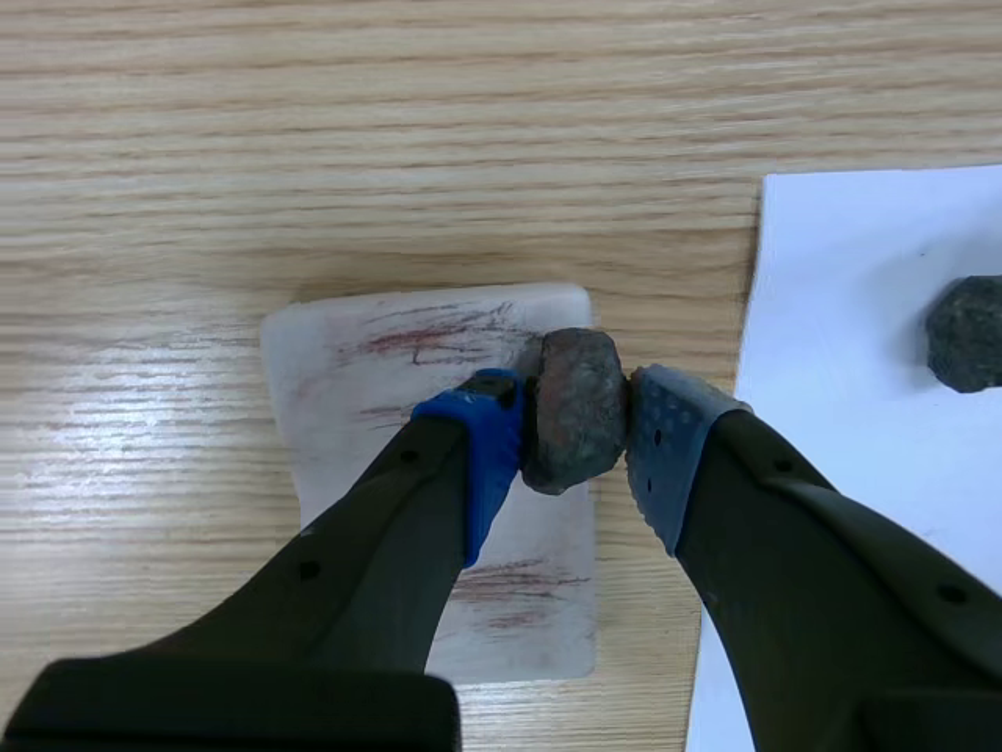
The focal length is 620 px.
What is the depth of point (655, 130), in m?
0.11
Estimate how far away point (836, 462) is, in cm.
13.9
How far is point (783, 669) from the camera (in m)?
0.09
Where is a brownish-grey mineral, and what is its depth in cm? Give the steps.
Location: (965, 320)
Endpoints: (963, 279), (963, 392)
Apparent span = 392 - 279 = 113 px
True span ~ 2.2 cm
Distance = focal length * true span / apparent span = 620 * 2.2 / 113 = 12.1 cm
